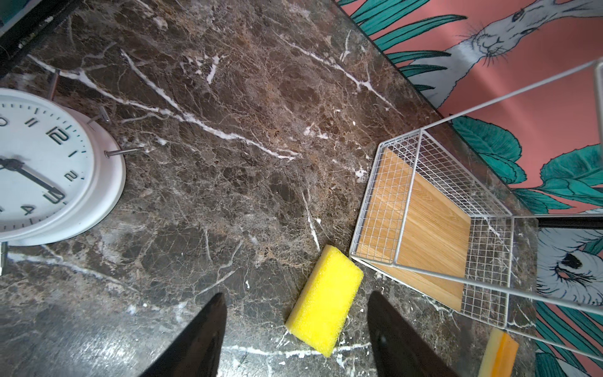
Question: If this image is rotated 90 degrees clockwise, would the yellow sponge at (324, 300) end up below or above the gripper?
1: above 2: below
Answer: 2: below

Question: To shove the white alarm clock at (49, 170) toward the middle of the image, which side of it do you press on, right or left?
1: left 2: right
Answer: 1: left

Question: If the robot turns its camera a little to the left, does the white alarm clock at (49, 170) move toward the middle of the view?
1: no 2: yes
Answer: 2: yes

